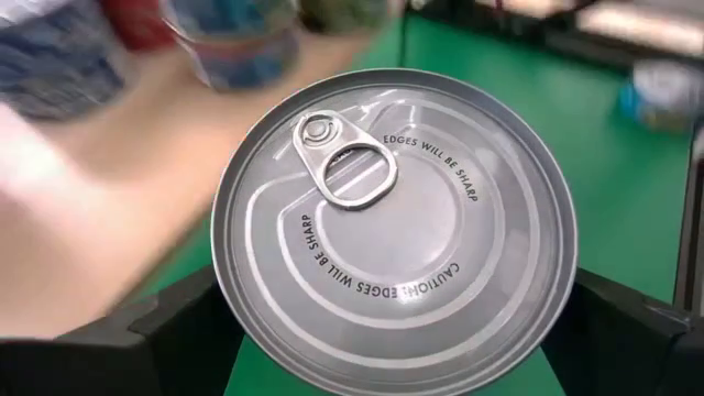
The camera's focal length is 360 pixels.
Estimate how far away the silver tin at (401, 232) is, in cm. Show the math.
True span ≈ 8.0 cm
Edges: (211, 232), (575, 232)
Span in pixels = 575 − 211 = 364 px
Distance = focal length × true span ÷ span in pixels = 360 × 8.0 ÷ 364 = 7.9 cm
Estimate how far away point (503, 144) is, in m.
0.083
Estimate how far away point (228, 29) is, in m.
0.214
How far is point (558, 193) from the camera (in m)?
0.079
